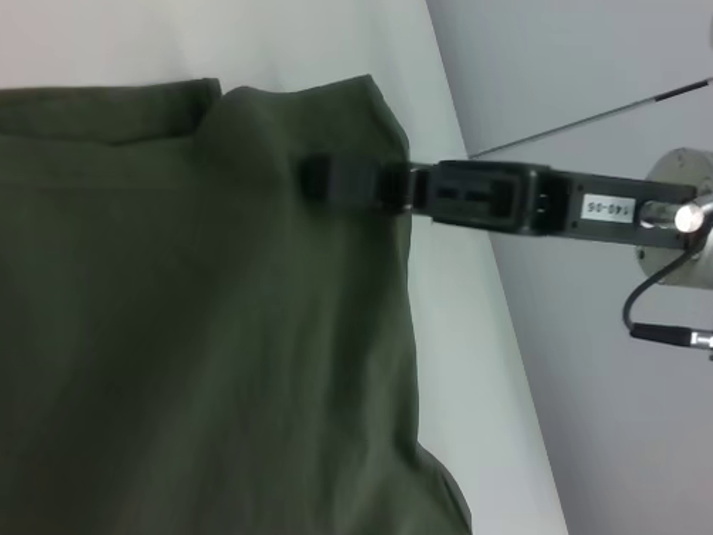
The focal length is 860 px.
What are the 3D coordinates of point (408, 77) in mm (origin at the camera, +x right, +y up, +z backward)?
(39, 145, -660)

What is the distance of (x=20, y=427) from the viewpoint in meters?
0.224

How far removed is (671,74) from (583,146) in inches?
3.46

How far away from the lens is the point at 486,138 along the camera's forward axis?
2.524 ft

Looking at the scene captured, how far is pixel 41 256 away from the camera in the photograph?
25.9 centimetres

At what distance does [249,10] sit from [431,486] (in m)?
0.255

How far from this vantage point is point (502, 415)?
66.0 centimetres

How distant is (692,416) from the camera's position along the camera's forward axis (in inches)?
28.54

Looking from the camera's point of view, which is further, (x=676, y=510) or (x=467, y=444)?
(x=676, y=510)

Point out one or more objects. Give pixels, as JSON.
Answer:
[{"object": "shirt", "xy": [168, 349]}]

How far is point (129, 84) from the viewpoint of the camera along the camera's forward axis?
0.337m

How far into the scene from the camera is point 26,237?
0.257 metres

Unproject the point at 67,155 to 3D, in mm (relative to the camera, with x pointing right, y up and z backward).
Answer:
(-95, 37, -286)

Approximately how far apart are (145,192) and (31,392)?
100 mm

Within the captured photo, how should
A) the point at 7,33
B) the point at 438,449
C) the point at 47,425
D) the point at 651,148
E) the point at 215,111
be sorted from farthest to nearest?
the point at 651,148 → the point at 438,449 → the point at 215,111 → the point at 7,33 → the point at 47,425

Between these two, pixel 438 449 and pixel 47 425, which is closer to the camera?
pixel 47 425

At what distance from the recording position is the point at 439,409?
547 millimetres

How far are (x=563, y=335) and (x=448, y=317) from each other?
19.5cm
